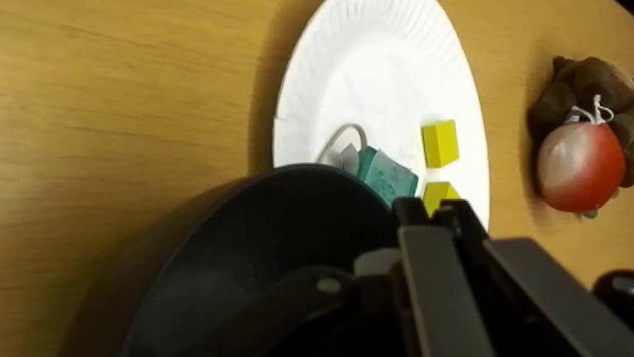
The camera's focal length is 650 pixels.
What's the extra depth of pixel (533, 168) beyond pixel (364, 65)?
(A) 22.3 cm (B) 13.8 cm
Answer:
(A)
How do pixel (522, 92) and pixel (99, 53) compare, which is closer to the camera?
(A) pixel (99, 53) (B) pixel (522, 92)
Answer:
(A)
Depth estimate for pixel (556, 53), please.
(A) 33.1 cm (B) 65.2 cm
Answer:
(B)
